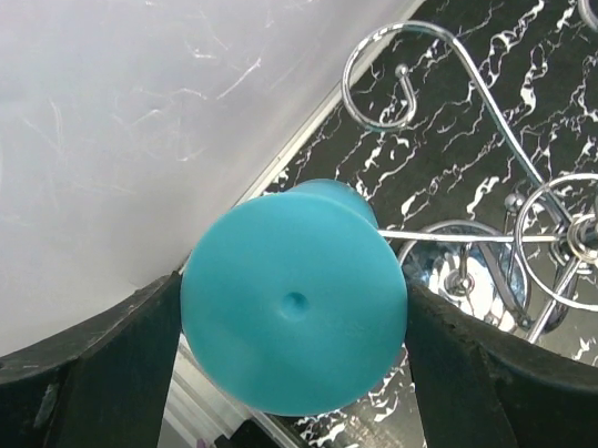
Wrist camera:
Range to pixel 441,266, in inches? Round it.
18 inches.

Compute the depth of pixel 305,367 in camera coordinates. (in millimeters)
142 millimeters.

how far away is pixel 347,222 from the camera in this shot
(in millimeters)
142 millimeters.

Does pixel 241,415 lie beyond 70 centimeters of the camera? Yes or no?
No.

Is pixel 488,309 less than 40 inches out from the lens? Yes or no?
Yes.

